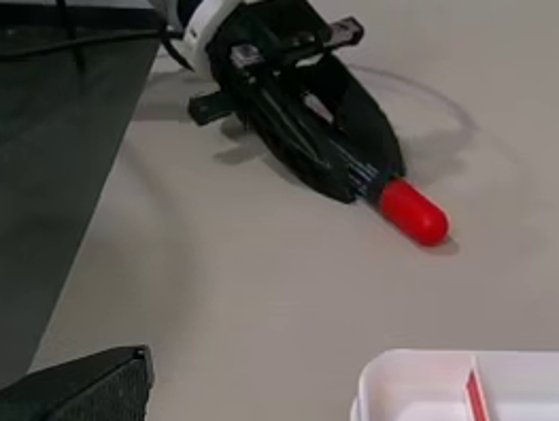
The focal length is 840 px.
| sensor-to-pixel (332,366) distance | 0.303 m |
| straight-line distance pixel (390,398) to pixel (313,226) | 0.116 m |
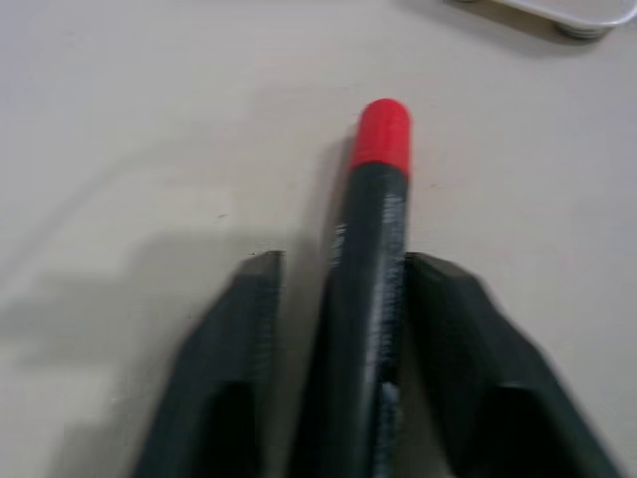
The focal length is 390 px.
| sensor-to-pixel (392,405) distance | 0.074 m |
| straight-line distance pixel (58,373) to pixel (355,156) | 0.095 m |
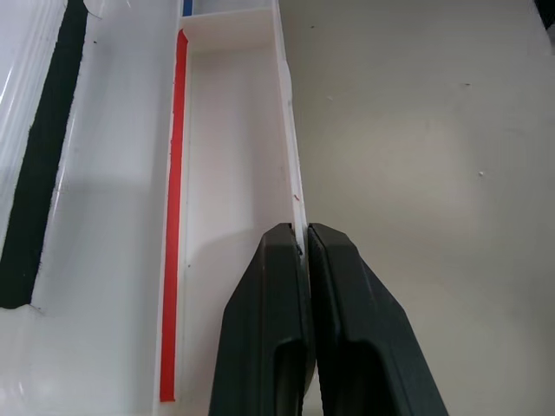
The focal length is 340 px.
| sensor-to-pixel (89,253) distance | 0.107 m |
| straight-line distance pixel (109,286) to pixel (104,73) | 0.083 m |
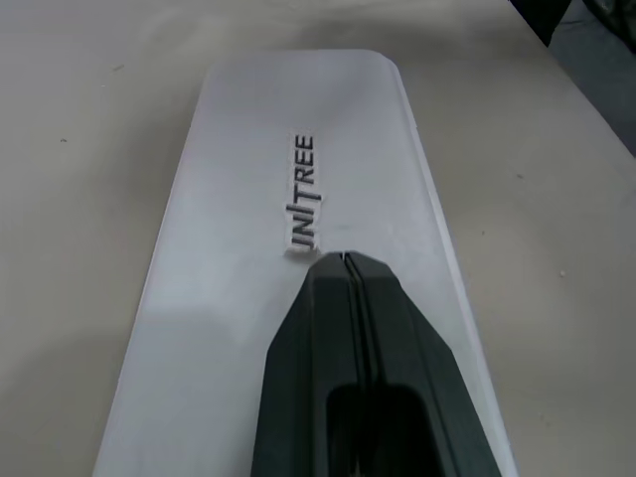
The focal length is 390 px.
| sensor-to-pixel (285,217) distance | 0.113 m |
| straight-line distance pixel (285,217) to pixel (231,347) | 0.040 m |
